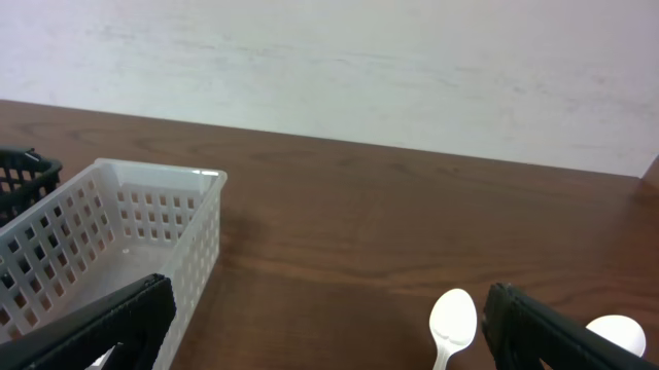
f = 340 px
### Which half of the photo would you search to find the part of the white basket at column 124, row 231, left or right?
left

### Would rotating the camera to the left push the white basket at column 124, row 231 further from the centre of view?
no

### From the camera's perspective, if the gripper moves sideways to knock the spoon at column 450, row 324 aside, is the gripper side farthest from the spoon at column 450, row 324 its right or left?
left

